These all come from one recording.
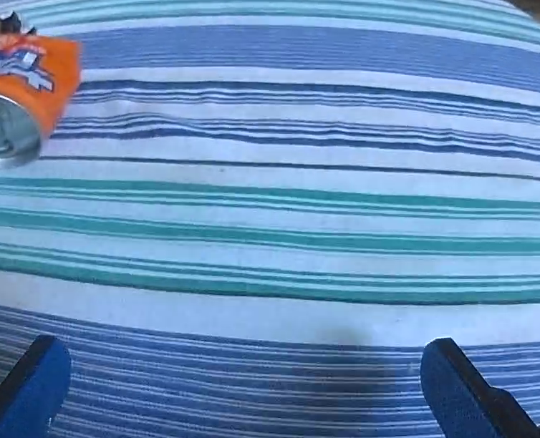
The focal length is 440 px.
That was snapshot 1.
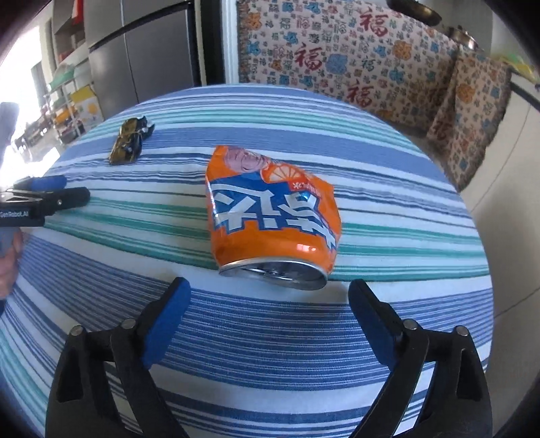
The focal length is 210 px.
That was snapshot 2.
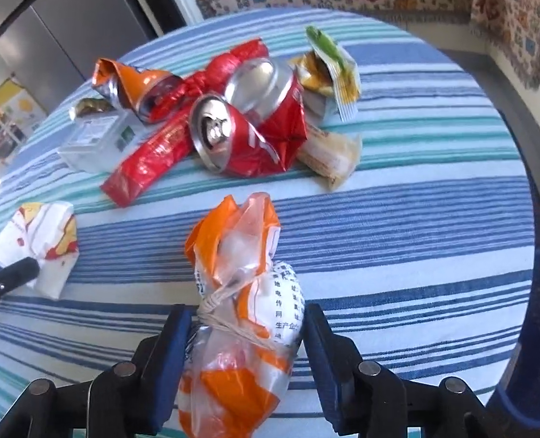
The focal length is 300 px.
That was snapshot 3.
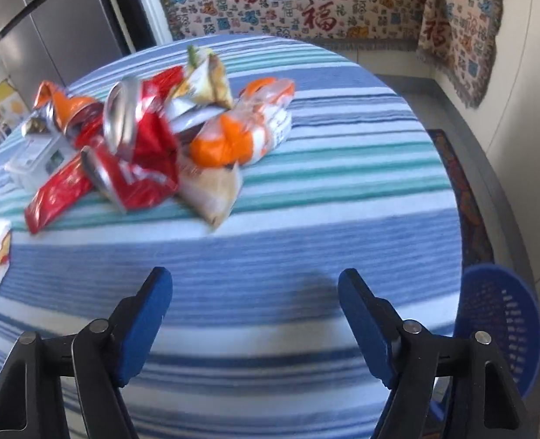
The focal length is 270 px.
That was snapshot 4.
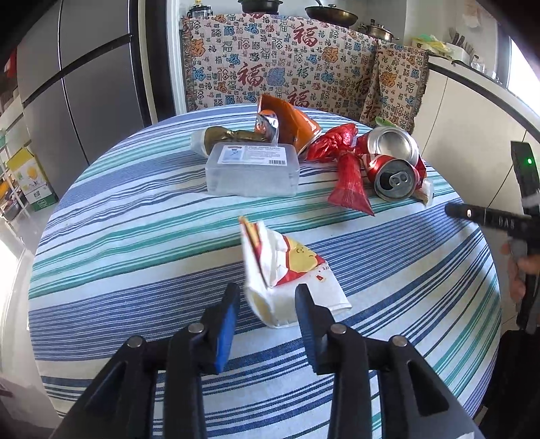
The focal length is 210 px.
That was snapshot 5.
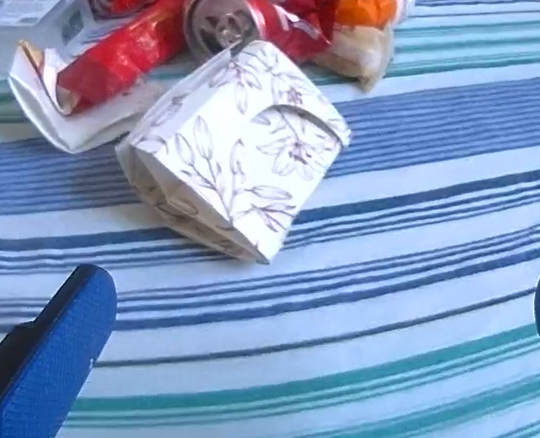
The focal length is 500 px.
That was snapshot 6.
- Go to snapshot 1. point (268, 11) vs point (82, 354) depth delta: 5.4 inches
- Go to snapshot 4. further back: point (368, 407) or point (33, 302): Point (33, 302)
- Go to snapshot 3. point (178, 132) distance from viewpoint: 8.3 inches
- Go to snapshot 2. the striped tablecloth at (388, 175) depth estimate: 7.5 inches
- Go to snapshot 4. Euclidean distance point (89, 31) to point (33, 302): 43.0 inches
